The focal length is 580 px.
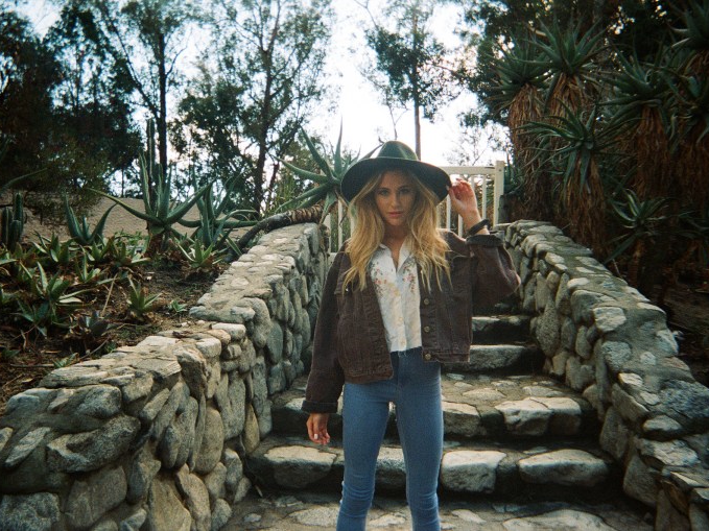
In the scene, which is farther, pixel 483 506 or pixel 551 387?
pixel 551 387

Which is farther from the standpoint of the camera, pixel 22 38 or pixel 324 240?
pixel 22 38

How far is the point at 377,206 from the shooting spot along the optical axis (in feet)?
7.52

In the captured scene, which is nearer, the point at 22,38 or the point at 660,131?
the point at 660,131

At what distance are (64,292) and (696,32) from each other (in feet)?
15.3

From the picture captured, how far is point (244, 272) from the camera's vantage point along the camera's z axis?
4.19 m

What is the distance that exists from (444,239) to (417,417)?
68 centimetres

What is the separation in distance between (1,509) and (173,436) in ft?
2.61

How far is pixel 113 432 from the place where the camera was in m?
2.14

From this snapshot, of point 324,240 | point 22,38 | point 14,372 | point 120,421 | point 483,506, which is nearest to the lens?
point 120,421

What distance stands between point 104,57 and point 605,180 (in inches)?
617

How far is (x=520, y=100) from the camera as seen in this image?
630 cm

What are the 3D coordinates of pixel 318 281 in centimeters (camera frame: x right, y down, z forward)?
(-34, 15, 558)

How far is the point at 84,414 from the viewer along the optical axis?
210cm

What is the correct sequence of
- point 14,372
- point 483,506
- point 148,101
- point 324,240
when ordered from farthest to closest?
point 148,101
point 324,240
point 483,506
point 14,372

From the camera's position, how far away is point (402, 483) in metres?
3.39

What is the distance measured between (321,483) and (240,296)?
1.25 m

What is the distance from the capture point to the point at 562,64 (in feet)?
18.5

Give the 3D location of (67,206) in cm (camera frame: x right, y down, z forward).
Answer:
(-204, -42, 409)

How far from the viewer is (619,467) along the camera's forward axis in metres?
3.33

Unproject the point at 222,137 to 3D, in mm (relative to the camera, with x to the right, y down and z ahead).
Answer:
(-3913, -3818, 17260)

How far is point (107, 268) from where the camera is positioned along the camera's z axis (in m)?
3.92

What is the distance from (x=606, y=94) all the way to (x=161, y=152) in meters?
12.5
